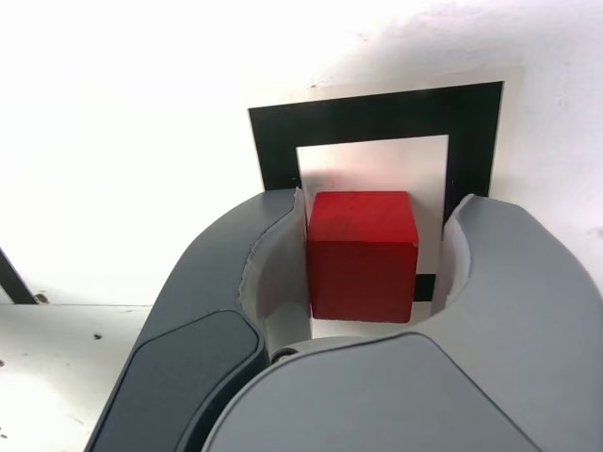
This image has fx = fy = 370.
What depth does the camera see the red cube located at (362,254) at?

About 13.1 cm.

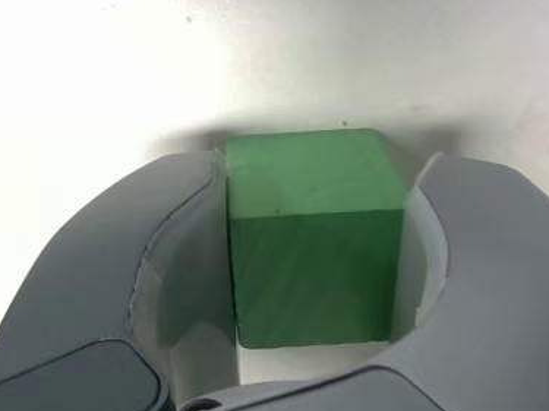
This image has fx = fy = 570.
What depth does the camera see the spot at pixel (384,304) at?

About 12.6 cm.

